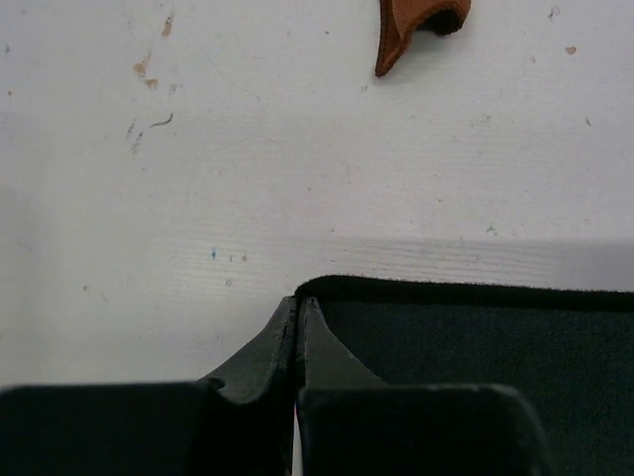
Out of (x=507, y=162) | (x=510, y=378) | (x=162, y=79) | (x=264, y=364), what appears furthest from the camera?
(x=162, y=79)

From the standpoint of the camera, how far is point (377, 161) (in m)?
0.228

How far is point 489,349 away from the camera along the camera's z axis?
0.205 m

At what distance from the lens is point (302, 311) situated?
0.420 ft

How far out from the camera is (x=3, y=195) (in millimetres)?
236

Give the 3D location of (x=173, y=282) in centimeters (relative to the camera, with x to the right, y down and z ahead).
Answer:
(-8.6, 2.3, 22.1)

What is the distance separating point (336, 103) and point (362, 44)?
4.4 cm

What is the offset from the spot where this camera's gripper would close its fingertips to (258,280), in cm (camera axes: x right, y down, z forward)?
(-2.9, -0.2, 7.1)

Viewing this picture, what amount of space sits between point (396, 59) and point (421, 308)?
0.459ft

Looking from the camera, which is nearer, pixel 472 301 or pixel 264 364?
pixel 264 364

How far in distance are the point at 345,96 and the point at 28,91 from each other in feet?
0.673

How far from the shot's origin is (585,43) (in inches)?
9.21

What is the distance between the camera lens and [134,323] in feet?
0.716

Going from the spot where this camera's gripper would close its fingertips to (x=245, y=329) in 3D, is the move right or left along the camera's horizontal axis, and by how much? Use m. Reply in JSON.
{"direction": "left", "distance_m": 0.035}

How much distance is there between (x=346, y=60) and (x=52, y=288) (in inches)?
8.78

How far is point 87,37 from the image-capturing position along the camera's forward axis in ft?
0.827

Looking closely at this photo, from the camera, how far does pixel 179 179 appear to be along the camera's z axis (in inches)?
9.12

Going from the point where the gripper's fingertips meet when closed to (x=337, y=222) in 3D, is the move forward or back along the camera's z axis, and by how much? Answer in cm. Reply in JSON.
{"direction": "forward", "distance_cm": 7.4}

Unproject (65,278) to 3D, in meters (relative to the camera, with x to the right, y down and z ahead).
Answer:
(-0.152, 0.022, 0.225)

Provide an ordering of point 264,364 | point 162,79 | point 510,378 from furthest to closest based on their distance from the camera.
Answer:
point 162,79
point 510,378
point 264,364

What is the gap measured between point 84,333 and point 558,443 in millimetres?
266

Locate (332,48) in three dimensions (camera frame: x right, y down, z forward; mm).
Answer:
(6, -121, 242)

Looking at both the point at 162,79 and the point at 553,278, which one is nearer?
the point at 553,278

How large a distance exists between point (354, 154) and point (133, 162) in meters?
0.135

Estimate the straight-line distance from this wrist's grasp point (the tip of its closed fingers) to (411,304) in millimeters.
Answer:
87

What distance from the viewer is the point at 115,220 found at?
229 millimetres

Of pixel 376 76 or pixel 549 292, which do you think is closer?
pixel 549 292
